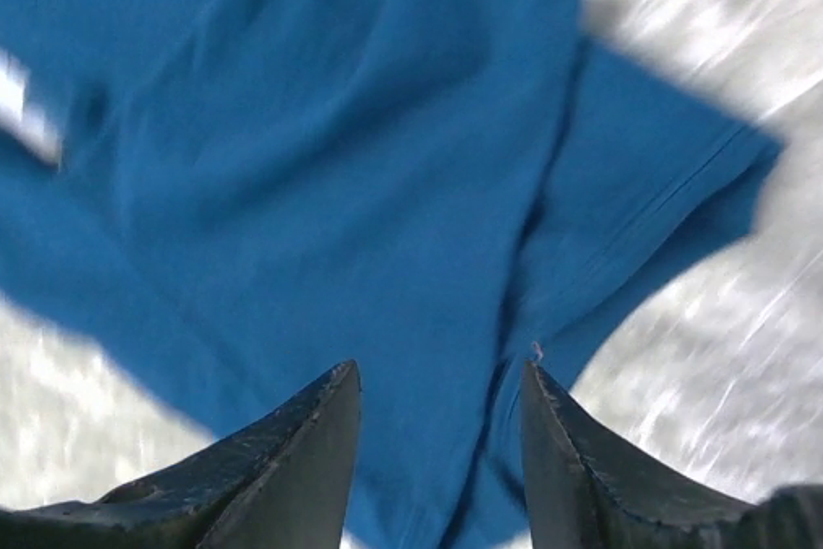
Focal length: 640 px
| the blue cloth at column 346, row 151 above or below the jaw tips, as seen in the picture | above |
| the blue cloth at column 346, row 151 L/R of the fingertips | left |
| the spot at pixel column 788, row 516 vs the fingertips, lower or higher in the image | lower |
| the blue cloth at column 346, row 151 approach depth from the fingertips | 0.106 m |
